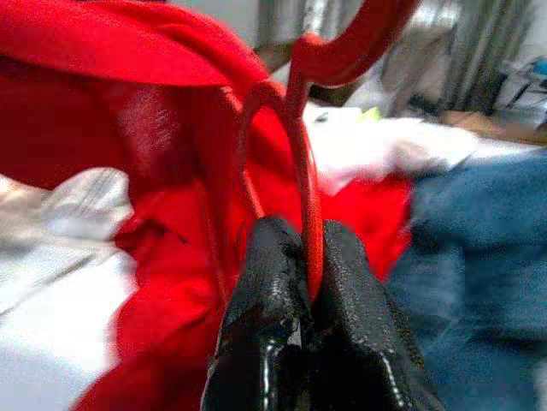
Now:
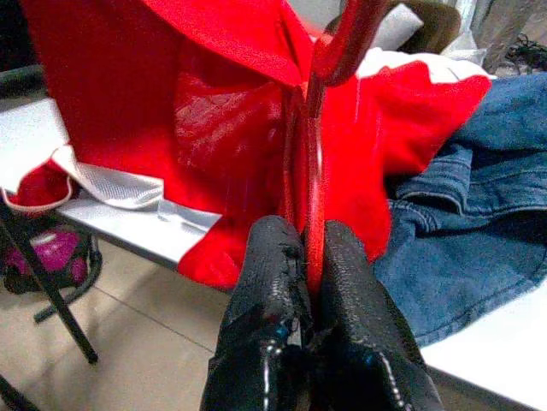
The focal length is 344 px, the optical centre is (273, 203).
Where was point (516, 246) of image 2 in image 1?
[509, 369]
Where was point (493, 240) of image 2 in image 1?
[483, 362]
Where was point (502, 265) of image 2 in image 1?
[507, 410]
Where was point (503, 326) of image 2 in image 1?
out of view
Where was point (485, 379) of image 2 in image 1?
out of view
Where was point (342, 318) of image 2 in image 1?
on the gripper
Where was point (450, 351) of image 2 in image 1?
out of view
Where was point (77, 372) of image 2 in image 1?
out of view
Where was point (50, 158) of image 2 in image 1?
out of view
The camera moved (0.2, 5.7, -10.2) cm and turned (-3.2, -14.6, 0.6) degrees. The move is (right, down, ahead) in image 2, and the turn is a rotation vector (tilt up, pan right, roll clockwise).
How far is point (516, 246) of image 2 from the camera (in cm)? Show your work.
Match in image 1: (509, 369)
Lens distortion: small
With the camera's turn undone = (509, 369) rotated by (3.2, 14.6, -0.6) degrees = (661, 381)
Parallax in x = 661 - 516 = 145 px
Pixels from centre = 661 - 273 = 388 px
Depth = (focal length * move right - pixels from centre * move ahead) / parallax = (344 * 0.2 - 388 * (-10.2)) / 145 = (68.8 - (-3957.6)) / 145 = 4026.4 / 145 = 27.8 cm
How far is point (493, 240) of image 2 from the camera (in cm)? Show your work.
Match in image 1: (483, 362)
Lens distortion: small
With the camera's turn undone = (483, 362) rotated by (3.2, 14.6, -0.6) degrees = (622, 369)
Parallax in x = 622 - 493 = 129 px
Pixels from centre = 622 - 273 = 349 px
Depth = (focal length * move right - pixels from centre * move ahead) / parallax = (344 * 0.2 - 349 * (-10.2)) / 129 = (68.8 - (-3559.8)) / 129 = 3628.6 / 129 = 28.1 cm
